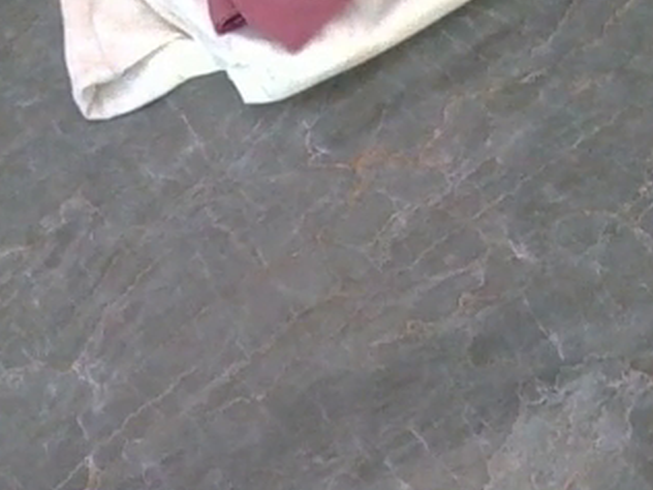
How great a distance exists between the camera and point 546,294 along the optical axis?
0.32m

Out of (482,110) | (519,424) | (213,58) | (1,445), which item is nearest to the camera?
(519,424)

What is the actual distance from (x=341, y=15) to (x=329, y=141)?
5.4cm

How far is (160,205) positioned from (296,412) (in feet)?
0.40

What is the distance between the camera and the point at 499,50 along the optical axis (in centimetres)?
37.7

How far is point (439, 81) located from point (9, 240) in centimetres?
21.5

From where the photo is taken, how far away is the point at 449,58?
0.38m

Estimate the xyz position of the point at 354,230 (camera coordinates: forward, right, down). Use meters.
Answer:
(0.346, 0.011, -0.006)

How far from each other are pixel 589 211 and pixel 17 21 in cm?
32.7

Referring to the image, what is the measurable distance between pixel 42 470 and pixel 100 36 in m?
0.22

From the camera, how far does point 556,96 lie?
14.13 inches

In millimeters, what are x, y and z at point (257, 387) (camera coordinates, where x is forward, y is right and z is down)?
(318, -28, 57)

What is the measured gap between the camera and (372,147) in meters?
0.36

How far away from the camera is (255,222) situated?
1.174 feet

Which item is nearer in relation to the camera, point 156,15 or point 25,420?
point 25,420

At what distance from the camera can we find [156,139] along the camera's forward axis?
1.289ft

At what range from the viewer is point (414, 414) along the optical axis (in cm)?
30.1

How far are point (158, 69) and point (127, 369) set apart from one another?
6.01 inches

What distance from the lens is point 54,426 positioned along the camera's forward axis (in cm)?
32.7

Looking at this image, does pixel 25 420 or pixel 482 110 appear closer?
pixel 25 420

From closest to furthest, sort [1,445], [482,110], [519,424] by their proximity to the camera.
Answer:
[519,424]
[1,445]
[482,110]

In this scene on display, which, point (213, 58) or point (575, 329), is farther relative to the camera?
point (213, 58)

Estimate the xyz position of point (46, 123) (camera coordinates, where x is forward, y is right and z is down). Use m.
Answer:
(0.414, -0.145, -0.063)
